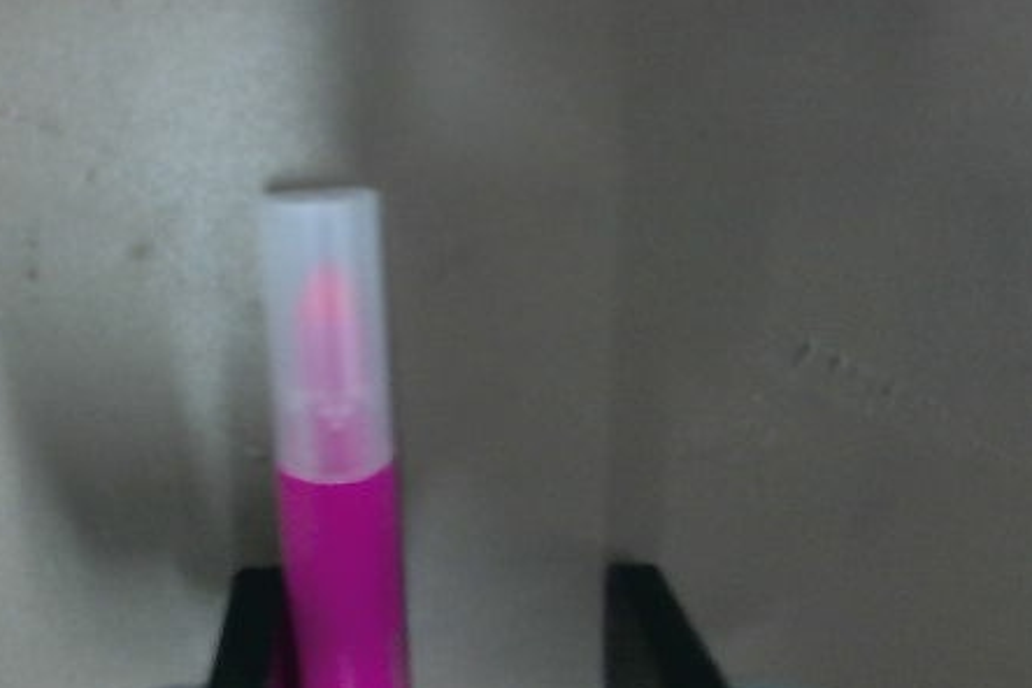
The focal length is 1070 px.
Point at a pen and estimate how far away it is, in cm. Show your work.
Location: (321, 235)
Edge pixels: (279, 497), (395, 490)
Span in the image = √((395 - 279)² + (497 - 490)²) = 116 px
Actual span ≈ 1.6 cm
Distance from the camera = focal length · actual span / span in the image = 1070 · 1.6 / 116 = 14.8 cm
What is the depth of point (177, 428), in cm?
14.7
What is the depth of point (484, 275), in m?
0.142
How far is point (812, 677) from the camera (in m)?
0.152
